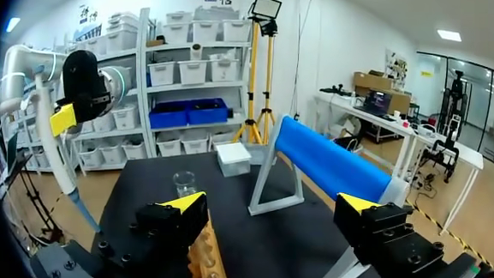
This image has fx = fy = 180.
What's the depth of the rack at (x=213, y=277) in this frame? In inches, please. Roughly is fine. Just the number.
8
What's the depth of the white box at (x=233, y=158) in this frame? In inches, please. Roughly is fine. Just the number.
24
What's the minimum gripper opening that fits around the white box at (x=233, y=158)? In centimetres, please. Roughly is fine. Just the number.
11
